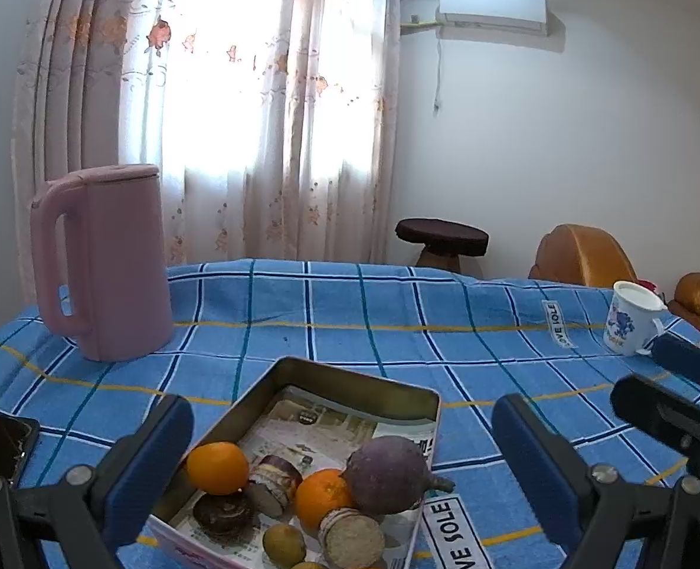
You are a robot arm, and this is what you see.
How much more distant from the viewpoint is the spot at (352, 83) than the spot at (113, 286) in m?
1.57 metres
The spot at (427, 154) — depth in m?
2.52 metres
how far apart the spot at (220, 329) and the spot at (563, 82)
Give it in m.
2.71 metres
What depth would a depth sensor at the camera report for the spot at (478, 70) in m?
2.18 metres
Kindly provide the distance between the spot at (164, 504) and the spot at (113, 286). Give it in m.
0.25 metres
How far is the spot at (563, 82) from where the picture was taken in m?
1.93 metres
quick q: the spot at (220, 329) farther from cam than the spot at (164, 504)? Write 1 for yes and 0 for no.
1
